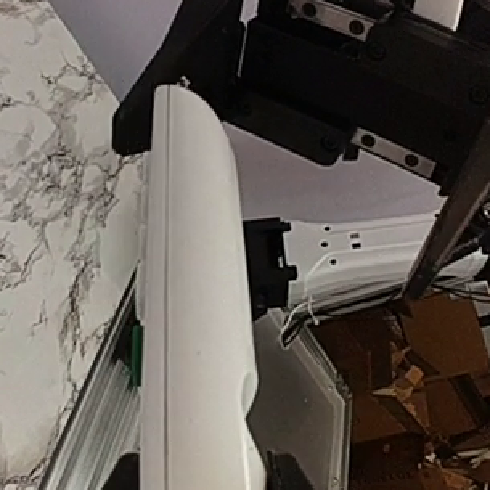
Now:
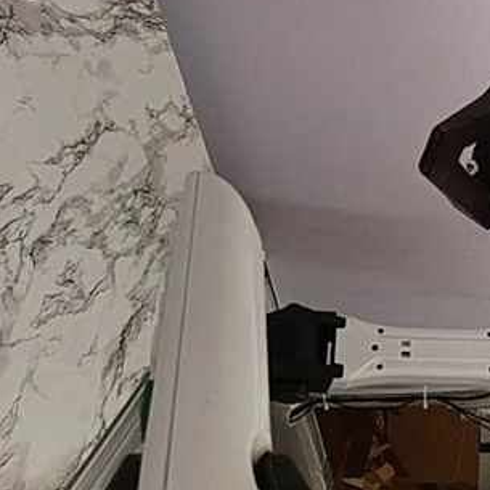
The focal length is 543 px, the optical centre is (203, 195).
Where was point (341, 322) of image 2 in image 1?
[286, 226]
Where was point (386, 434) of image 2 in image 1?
[405, 338]
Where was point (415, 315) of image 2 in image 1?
[373, 207]
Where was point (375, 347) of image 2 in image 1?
[324, 244]
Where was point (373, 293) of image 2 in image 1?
[325, 195]
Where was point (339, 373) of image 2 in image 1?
[294, 274]
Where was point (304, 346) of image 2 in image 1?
[255, 254]
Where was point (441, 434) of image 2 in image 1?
[458, 324]
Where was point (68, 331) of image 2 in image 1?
[11, 305]
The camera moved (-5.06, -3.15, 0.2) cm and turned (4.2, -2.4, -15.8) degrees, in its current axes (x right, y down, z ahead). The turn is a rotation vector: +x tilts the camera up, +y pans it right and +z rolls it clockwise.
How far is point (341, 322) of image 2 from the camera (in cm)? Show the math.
Match in image 1: (286, 226)
Lens distortion: too large to triangulate
Depth by eye ~ 47.7 cm
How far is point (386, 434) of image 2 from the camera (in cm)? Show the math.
Match in image 1: (405, 338)
Lens distortion: too large to triangulate
Depth by eye ~ 220.5 cm
